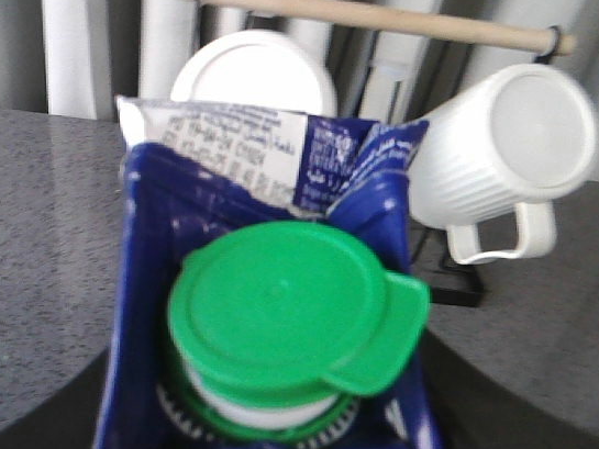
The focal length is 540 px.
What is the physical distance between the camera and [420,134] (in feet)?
0.292

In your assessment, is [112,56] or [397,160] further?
[112,56]

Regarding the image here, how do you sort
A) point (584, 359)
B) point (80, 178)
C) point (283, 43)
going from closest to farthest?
point (283, 43)
point (584, 359)
point (80, 178)

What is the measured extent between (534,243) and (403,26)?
0.144 metres

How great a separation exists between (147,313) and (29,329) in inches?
10.78

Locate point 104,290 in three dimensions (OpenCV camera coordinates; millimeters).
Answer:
(-123, 41, 340)

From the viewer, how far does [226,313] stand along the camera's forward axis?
73mm

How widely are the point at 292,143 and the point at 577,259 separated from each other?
0.437 meters

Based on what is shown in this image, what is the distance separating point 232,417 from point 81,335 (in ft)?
0.878

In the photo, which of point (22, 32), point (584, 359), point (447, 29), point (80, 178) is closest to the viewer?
point (447, 29)

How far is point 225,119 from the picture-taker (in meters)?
0.088

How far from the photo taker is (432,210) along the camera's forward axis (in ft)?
1.122

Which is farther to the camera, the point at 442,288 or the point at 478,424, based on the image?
the point at 442,288

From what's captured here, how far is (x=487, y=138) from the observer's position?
0.280 m

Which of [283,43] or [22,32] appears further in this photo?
[22,32]

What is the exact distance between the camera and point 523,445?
6.7cm

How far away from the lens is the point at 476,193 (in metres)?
0.301

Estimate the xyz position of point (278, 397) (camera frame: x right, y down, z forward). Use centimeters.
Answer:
(-0.3, 2.2, 6.9)

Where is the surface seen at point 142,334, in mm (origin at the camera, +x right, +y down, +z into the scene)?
(-21, 15, 73)

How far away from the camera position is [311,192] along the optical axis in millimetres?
93

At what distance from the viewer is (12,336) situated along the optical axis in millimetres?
304

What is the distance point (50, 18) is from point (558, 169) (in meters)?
0.401

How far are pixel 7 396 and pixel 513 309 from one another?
325 millimetres
